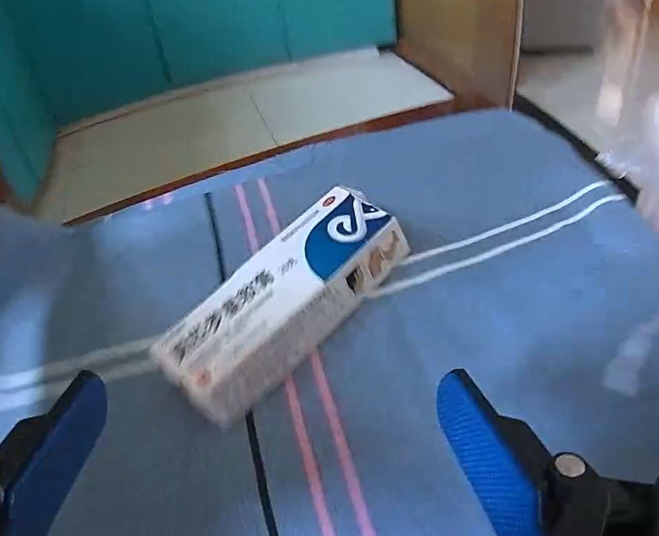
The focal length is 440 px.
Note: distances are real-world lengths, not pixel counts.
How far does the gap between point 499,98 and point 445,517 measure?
1.260 meters

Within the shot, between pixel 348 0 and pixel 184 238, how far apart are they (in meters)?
1.530

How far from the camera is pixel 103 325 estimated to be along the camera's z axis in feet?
0.765

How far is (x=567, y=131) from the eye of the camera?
116.8cm

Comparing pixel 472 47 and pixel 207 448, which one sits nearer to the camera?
pixel 207 448

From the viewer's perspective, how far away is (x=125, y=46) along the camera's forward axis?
4.069 ft

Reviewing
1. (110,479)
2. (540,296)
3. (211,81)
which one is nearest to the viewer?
(110,479)

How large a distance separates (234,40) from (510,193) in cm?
142.8

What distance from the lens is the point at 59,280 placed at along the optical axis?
0.849 ft

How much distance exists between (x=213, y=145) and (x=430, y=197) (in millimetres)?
1098

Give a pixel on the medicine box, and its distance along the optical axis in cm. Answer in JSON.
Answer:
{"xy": [281, 296], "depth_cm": 21.2}

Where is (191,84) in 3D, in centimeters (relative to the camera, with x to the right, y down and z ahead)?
(-49.6, -68.1, 144.6)

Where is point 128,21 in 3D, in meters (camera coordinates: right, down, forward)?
(-0.655, -0.836, 1.182)

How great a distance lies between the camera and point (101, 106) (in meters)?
1.353

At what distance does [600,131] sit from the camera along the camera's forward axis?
3.881ft

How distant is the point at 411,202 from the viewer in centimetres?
27.8

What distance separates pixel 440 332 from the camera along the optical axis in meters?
0.220

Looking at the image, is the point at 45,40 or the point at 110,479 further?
the point at 45,40
